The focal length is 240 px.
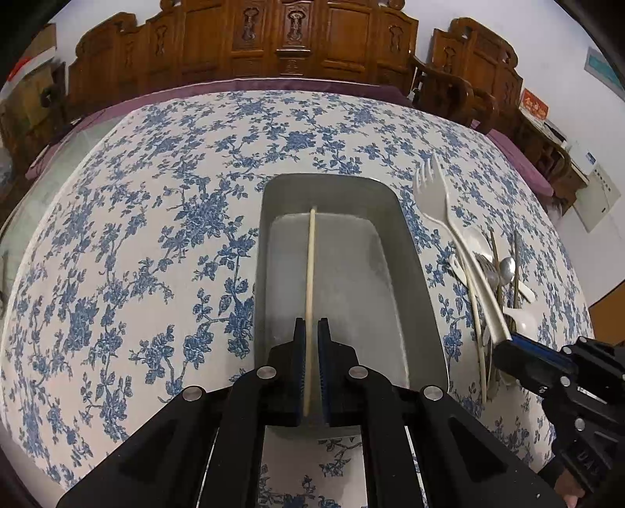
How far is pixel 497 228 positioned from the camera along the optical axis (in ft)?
0.97

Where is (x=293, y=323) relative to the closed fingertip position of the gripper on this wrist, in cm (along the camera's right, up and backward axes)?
(-1.5, -1.3, -6.3)

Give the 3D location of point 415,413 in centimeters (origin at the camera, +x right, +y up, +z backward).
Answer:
(3.5, -4.9, -6.4)

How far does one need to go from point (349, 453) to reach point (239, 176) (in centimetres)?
31.8

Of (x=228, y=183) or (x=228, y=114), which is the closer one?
(x=228, y=183)

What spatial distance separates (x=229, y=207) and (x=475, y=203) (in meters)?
0.37

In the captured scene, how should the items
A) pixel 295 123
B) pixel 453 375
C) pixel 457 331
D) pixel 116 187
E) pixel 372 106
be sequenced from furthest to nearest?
pixel 372 106, pixel 295 123, pixel 116 187, pixel 457 331, pixel 453 375

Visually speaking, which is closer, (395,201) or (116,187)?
(395,201)

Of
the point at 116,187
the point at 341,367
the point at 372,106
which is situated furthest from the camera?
the point at 372,106

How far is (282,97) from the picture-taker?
0.45m

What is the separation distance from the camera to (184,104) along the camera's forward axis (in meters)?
0.42

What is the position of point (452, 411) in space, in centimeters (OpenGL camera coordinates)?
(4.4, -4.6, -5.6)

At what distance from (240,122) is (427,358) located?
445 mm

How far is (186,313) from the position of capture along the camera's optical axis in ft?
0.61

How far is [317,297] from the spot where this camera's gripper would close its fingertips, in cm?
7.7

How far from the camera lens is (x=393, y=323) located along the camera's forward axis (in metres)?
0.20

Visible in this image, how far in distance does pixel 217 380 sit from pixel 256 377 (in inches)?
4.45

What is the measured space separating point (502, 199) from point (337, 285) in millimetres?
397

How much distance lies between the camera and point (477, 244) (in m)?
0.26

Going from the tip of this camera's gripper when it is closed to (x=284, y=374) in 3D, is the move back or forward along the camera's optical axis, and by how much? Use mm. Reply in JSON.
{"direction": "back", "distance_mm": 48}

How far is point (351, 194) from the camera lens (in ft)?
0.77

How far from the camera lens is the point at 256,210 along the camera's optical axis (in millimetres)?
255

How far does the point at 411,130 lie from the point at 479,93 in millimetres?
541

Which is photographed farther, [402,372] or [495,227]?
[495,227]

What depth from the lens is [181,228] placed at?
233 mm

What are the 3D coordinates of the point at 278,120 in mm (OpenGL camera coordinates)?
(-62, 265, -377)

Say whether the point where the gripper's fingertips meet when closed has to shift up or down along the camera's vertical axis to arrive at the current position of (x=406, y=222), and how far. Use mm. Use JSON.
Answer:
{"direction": "up", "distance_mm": 72}
